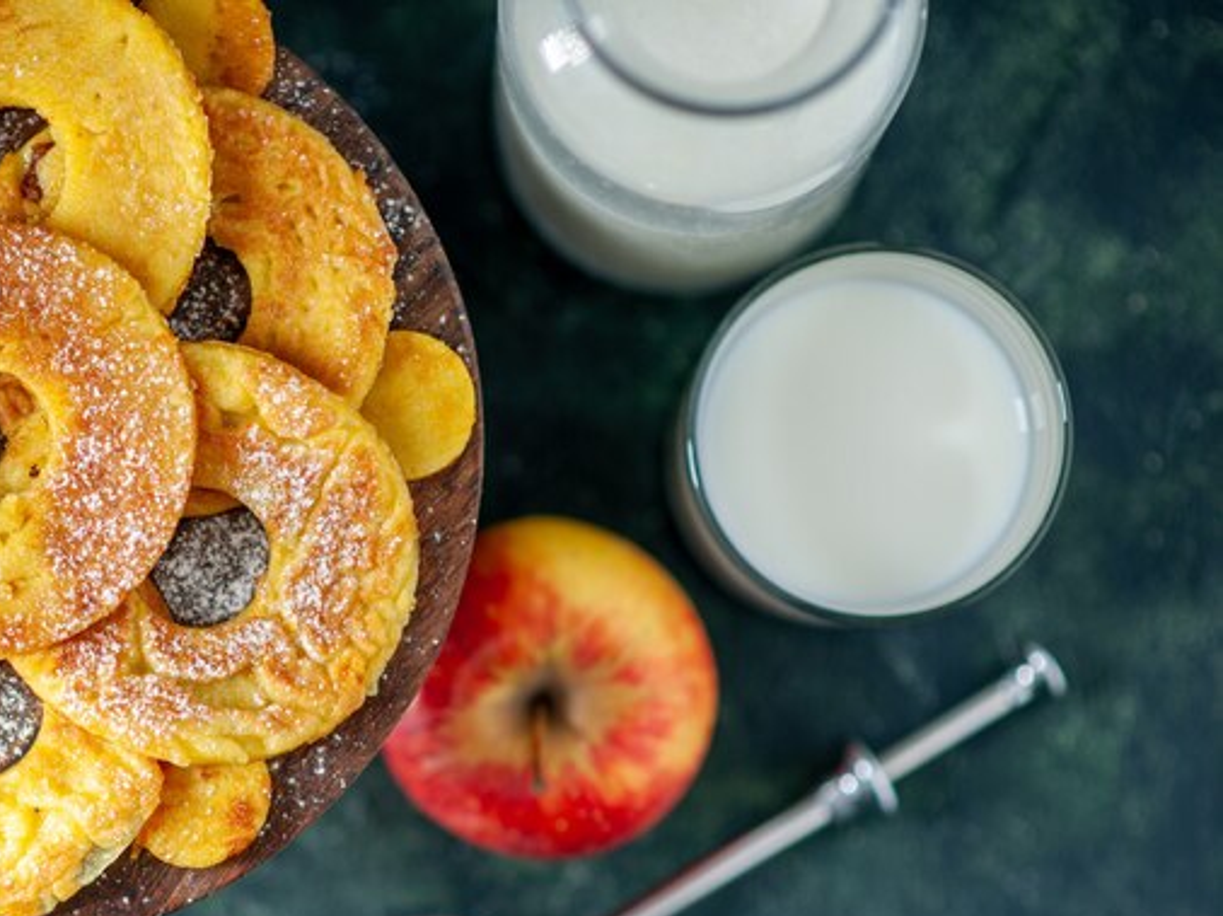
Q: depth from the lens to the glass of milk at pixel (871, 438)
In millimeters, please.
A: 642 millimeters
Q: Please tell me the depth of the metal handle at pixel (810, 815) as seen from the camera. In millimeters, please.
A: 663 millimeters
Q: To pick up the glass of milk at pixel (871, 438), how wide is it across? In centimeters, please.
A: 8 centimeters
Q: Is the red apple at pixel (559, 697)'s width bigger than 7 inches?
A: no
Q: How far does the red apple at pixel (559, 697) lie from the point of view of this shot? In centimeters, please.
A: 64 centimeters
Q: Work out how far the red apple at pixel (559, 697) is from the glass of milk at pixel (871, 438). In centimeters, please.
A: 9 centimeters
